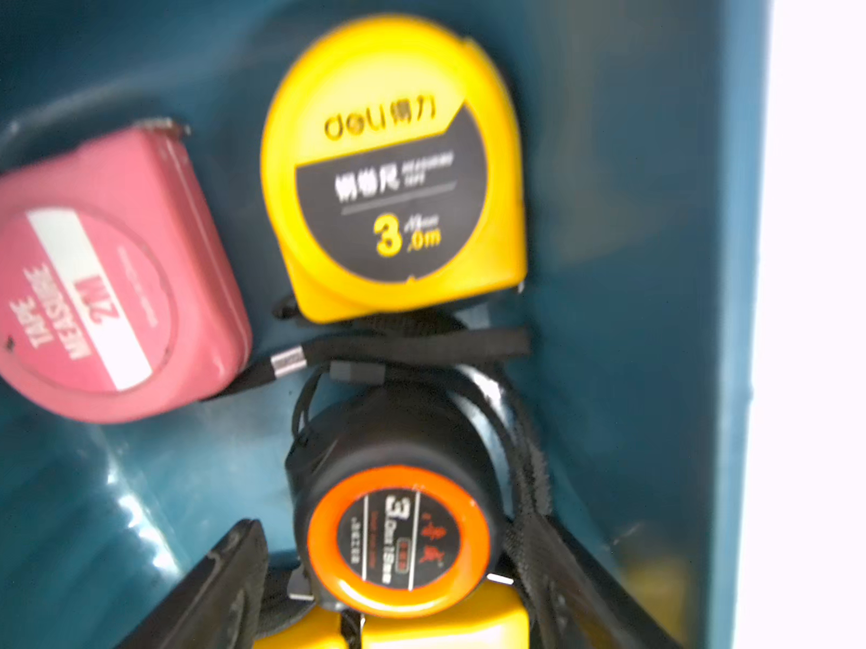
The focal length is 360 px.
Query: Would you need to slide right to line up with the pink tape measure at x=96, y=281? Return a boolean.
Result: false
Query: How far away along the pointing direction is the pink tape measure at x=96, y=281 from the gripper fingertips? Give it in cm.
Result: 1.0 centimetres
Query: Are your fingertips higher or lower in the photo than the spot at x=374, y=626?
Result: higher
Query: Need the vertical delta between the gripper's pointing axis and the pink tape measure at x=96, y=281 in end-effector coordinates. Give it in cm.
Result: up by 6.1 centimetres
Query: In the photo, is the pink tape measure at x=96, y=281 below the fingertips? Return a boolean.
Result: false
